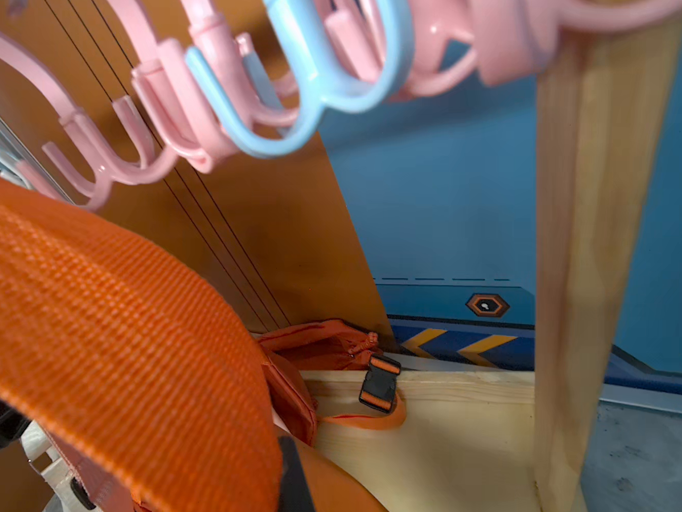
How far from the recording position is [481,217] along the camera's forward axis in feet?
1.303

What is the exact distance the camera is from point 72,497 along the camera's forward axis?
0.980 feet

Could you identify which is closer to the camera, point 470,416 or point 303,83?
point 303,83

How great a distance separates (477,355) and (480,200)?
0.847 feet

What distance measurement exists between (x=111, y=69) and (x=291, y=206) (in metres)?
0.278

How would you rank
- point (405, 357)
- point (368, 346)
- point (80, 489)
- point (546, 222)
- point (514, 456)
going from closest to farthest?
point (546, 222) → point (80, 489) → point (514, 456) → point (368, 346) → point (405, 357)

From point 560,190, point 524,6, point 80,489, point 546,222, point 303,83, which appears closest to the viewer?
point 524,6

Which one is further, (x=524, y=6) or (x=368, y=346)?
(x=368, y=346)

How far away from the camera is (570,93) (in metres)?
0.103

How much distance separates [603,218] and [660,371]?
46.3 centimetres

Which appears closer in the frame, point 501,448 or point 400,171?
point 400,171

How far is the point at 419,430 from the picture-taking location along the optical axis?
0.485 metres

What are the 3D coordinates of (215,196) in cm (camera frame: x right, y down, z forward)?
(-18.9, -8.3, 48.8)

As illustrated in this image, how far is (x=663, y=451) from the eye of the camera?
429 millimetres

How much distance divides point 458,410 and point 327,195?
1.027 ft

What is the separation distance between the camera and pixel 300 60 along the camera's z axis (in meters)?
0.092

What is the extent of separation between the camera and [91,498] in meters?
0.227

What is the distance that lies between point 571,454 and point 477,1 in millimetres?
260

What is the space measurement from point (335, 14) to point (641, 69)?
70 millimetres

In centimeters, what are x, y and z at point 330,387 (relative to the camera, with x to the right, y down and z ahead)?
(-2.0, 18.1, 51.7)

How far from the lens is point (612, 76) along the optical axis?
3.75 inches

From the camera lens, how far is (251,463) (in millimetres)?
66

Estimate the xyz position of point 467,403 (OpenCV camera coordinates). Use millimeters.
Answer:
(158, 180, 490)
